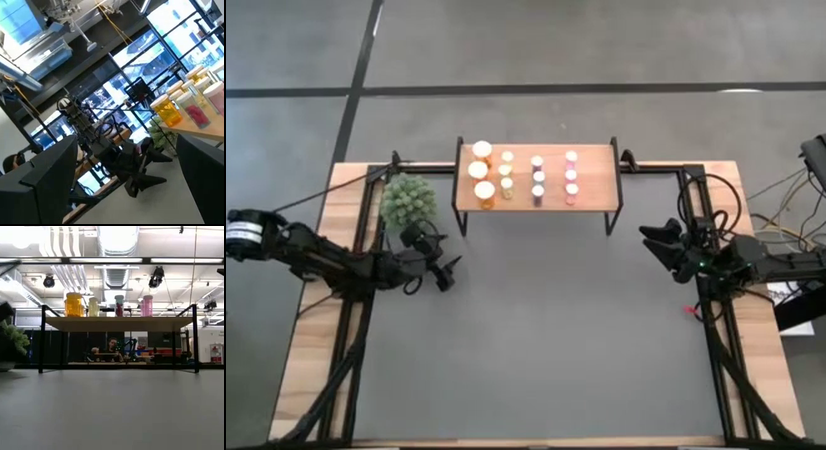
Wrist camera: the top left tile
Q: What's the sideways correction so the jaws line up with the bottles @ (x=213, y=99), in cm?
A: right 11.4cm
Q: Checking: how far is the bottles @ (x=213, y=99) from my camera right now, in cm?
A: roughly 25.1cm
